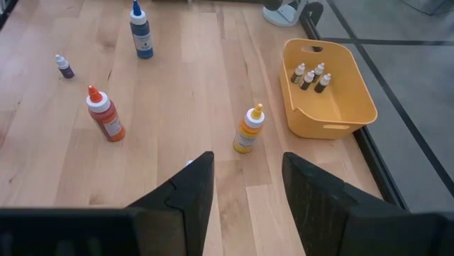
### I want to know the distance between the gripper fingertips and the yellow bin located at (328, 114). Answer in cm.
42.3

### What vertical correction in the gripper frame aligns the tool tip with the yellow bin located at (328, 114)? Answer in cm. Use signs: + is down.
8.9

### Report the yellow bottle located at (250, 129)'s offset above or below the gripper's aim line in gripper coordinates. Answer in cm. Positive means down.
6.9

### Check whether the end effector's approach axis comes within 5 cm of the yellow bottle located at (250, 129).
nope

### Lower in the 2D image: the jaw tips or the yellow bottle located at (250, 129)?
the jaw tips

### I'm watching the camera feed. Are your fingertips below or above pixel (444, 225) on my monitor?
above

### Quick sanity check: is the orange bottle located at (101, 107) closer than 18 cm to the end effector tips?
nope

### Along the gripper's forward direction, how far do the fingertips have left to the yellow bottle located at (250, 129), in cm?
22.4

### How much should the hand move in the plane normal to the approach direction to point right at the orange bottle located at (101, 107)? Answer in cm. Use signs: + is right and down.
[-18.2, 3.0]

